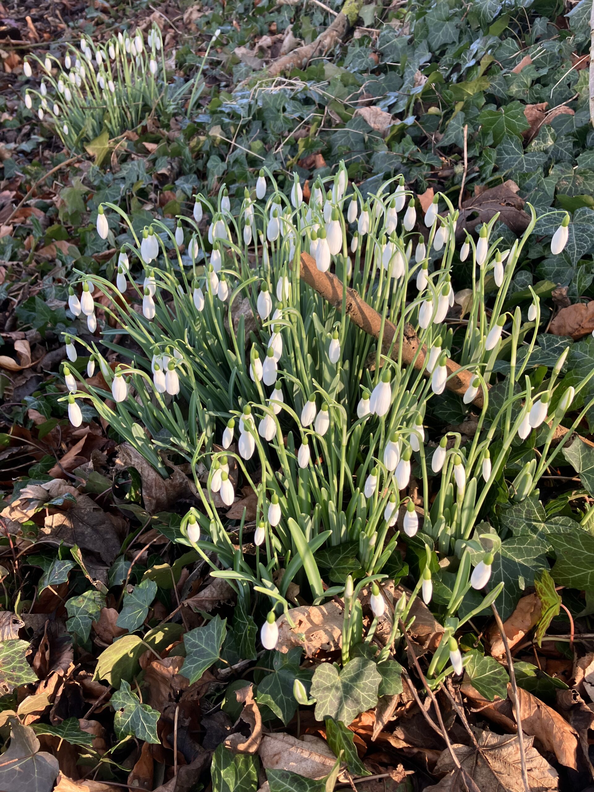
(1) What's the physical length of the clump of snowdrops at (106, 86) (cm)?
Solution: 28.4 cm.
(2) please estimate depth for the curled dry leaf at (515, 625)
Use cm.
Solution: 51.5 cm.
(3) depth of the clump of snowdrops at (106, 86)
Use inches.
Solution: 47.4 in.
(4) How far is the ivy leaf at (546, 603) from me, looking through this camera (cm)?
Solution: 49.0 cm.
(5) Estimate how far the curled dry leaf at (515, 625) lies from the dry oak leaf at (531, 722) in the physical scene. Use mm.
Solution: 59 mm.
